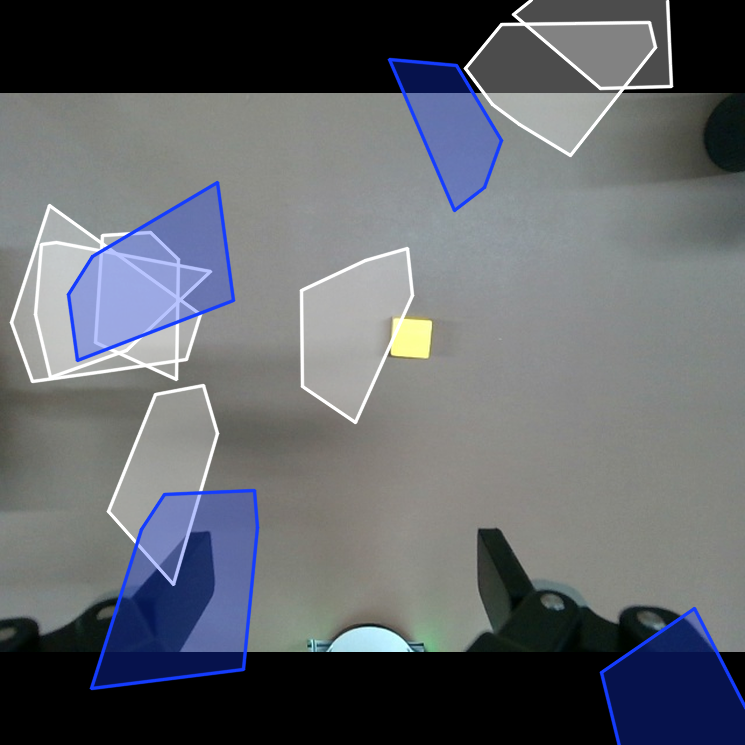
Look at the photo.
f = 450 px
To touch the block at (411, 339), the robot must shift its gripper 6cm to the right, 6cm up and 43cm forward.
